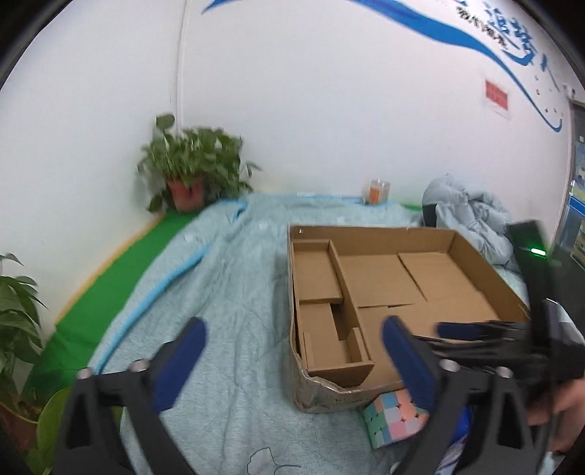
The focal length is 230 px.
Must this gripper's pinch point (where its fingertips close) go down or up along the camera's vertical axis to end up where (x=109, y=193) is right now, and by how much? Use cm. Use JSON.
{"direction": "up", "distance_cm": 22.0}

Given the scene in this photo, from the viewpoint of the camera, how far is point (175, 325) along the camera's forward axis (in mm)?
327

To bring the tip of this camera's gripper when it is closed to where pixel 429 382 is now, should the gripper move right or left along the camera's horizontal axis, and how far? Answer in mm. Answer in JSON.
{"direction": "right", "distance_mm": 51}

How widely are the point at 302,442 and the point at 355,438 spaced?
0.068 metres

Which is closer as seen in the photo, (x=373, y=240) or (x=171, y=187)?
(x=373, y=240)

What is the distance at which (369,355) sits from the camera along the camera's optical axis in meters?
0.241

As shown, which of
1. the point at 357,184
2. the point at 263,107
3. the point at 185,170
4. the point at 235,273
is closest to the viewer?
the point at 235,273

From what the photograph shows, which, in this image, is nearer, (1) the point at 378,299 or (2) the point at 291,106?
(1) the point at 378,299

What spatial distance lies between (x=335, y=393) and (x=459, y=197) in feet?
2.239

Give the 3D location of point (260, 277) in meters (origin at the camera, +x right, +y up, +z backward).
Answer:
(-0.070, -0.051, -0.486)

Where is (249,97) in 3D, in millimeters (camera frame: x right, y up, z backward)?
(-183, 663, -775)

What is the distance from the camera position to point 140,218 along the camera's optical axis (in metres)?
0.693

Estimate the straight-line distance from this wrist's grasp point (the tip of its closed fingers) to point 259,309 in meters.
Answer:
0.289

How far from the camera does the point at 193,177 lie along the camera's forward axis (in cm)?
72.7

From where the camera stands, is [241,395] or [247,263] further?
[247,263]

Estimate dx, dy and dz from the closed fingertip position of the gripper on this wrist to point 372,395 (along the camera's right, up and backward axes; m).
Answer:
(0.096, -0.136, -0.089)

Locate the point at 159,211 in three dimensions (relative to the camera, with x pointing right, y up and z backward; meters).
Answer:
(-0.556, 0.178, -0.812)

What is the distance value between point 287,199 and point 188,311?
64.7 centimetres

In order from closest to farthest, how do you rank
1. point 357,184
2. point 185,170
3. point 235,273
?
1. point 235,273
2. point 185,170
3. point 357,184

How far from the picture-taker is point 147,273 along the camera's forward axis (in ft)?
1.377

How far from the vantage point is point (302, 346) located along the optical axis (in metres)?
0.262

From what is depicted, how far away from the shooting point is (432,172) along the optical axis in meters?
0.926

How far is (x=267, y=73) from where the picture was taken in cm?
71.9

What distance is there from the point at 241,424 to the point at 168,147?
83.2cm

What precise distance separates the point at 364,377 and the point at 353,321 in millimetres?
89

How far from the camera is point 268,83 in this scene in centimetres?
74.4

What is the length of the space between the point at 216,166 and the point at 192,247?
0.363m
